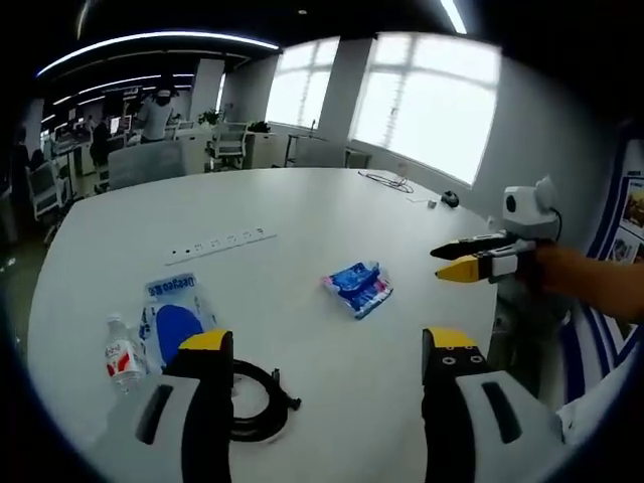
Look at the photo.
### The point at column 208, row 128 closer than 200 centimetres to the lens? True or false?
false

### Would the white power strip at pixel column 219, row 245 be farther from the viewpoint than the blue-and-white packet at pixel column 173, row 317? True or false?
true

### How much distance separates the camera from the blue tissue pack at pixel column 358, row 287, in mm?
393 millimetres

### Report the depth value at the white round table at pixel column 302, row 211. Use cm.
68.4 centimetres

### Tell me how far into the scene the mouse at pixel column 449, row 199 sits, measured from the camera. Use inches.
53.7 inches

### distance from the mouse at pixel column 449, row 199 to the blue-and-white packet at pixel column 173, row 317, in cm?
164.4 centimetres

